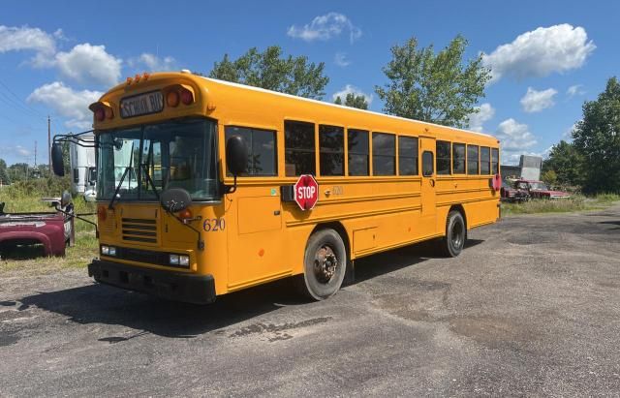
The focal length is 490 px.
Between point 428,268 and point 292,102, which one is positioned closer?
point 292,102

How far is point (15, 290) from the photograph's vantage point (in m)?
7.62

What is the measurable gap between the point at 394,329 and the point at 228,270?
1.96 m

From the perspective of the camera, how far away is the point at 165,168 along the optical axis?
17.8ft

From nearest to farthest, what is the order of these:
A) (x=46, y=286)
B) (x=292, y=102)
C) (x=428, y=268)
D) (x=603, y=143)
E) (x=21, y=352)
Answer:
(x=21, y=352), (x=292, y=102), (x=46, y=286), (x=428, y=268), (x=603, y=143)

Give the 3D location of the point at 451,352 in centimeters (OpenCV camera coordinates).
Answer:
(137, 149, 477)

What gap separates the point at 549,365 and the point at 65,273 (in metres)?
7.92

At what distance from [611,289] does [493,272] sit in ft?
6.07

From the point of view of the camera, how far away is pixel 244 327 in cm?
567

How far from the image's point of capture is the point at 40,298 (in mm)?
7082

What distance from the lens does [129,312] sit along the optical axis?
633 cm

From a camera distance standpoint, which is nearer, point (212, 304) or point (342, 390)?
point (342, 390)

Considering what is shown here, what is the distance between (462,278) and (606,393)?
14.6 feet

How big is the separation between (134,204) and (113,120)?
1.12 metres

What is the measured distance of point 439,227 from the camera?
991 centimetres

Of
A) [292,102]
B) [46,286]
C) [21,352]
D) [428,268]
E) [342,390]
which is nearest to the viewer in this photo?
[342,390]

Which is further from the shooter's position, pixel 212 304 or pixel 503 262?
pixel 503 262

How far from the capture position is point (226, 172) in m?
5.24

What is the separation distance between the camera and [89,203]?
19.3m

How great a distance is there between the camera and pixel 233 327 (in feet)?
18.6

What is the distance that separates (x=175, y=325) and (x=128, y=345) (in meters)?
0.73

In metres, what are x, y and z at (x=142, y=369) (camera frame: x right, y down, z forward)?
(-1.49, 1.53, 4.41)

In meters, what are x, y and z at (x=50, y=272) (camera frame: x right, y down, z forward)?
(-4.69, 1.33, 8.92)
